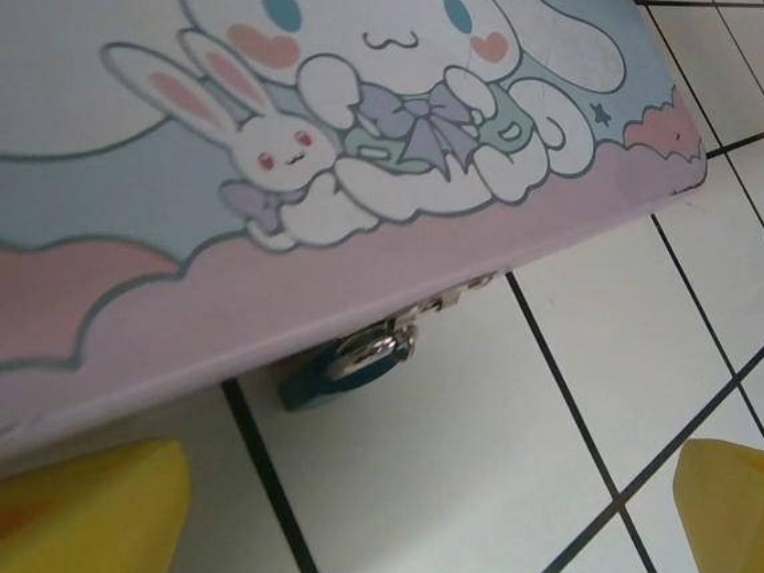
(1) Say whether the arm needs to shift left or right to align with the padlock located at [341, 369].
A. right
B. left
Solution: B
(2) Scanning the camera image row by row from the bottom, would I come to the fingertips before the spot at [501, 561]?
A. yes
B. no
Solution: B
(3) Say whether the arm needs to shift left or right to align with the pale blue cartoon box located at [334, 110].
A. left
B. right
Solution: A
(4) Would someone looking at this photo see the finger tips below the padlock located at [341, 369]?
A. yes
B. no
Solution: A
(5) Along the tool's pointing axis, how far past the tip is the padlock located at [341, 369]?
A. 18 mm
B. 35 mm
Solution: A
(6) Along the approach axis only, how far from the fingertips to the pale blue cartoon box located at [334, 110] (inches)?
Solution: 0.3 in.
